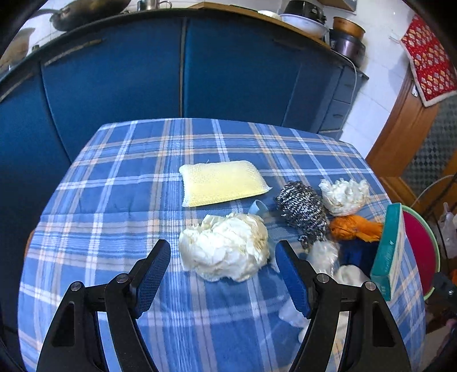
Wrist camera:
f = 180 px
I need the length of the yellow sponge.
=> about 8.4 centimetres
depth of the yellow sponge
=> about 17.8 centimetres
